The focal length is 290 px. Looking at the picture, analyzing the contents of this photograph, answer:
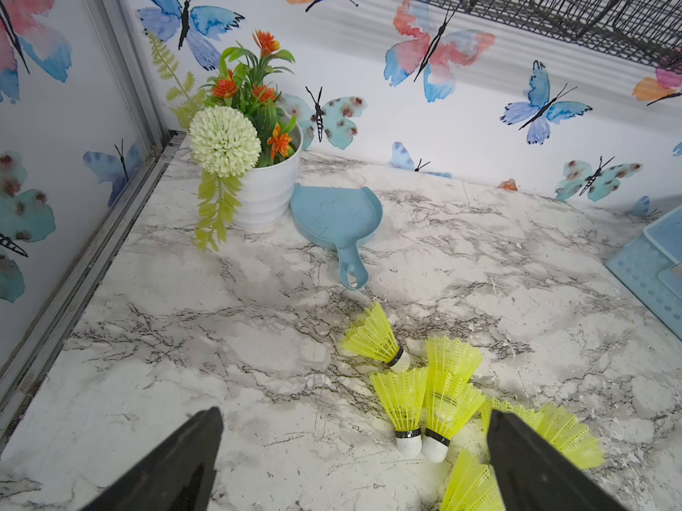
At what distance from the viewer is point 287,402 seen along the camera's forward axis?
0.301m

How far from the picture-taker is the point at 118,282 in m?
0.345

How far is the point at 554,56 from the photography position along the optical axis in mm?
410

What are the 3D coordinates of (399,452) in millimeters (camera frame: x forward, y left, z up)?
(290, -61, -190)

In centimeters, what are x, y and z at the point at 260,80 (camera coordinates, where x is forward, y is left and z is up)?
(32.7, 8.9, 18.3)

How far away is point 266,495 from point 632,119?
0.732 metres

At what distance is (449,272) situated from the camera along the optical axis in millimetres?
432

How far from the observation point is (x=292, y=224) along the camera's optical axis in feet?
1.427

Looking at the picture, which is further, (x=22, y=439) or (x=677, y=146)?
(x=677, y=146)

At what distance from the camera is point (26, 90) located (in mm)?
308

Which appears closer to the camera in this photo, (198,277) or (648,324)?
(198,277)

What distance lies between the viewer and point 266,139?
0.332 meters

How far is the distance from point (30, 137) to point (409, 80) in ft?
1.544

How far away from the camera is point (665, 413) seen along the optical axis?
359mm

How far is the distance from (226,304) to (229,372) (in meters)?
0.077

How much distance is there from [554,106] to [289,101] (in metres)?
0.434

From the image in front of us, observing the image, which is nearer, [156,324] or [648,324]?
[156,324]
